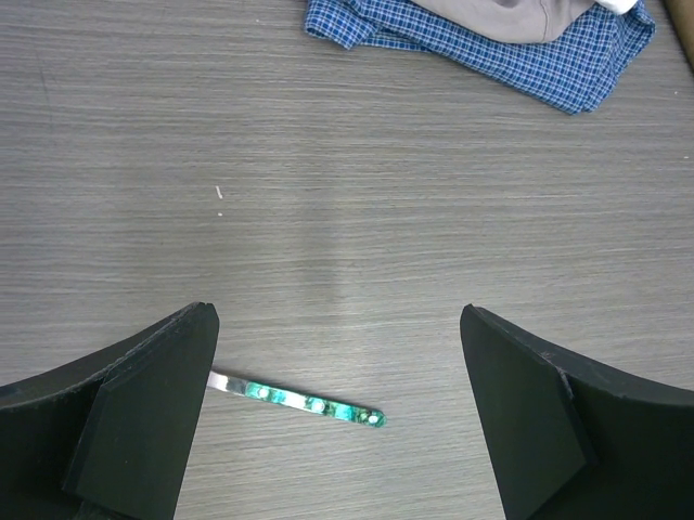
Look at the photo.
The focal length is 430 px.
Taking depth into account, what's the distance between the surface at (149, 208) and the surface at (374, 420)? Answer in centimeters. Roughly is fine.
I'd say 24 centimeters.

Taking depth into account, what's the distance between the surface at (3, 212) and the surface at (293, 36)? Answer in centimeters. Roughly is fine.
I'd say 26 centimeters.

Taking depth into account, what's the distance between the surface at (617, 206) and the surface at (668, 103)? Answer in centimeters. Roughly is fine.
I'd say 12 centimeters.

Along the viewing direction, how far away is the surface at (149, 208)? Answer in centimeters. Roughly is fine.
It's roughly 33 centimeters from the lens.

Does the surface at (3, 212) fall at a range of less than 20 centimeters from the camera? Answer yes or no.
no

